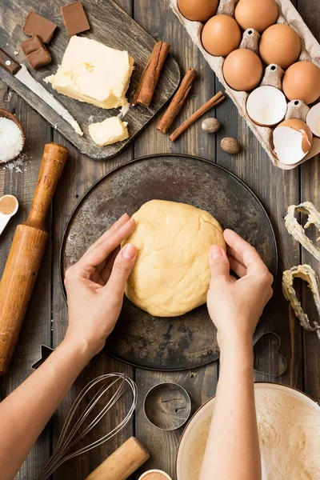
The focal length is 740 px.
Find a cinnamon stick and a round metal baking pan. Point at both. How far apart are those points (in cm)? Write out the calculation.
Cinnamon stick: at (151, 74), depth ≈ 104.1 cm
Round metal baking pan: at (172, 186), depth ≈ 104.0 cm
Difference in the image plane ≈ 16.1 cm
Depth difference = 104.1 - 104.0 = 0.1 cm
Total distance = sqrt(difference in the image plane^2 + depth difference^2) = sqrt(16.1^2 + 0.1^2) = 16.1 cm
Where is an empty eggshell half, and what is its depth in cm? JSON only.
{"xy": [292, 141], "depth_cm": 98.1}
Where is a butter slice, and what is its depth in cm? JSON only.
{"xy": [94, 74], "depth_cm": 103.4}
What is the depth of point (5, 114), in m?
1.051
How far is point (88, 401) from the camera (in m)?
1.031
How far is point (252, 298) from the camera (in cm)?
91.7
